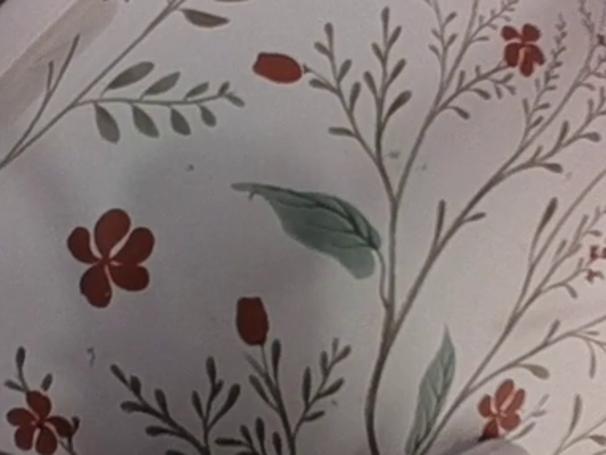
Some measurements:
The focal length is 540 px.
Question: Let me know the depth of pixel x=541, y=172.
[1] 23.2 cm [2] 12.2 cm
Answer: [2] 12.2 cm

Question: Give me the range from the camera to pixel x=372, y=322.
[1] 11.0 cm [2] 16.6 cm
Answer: [1] 11.0 cm

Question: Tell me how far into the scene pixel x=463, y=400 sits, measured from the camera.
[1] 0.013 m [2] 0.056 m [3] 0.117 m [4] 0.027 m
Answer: [3] 0.117 m

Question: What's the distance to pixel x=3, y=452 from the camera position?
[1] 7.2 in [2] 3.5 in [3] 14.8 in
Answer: [2] 3.5 in

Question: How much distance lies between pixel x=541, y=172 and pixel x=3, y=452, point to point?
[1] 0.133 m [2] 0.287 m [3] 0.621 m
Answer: [1] 0.133 m

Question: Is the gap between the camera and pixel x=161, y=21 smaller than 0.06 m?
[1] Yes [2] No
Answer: [2] No

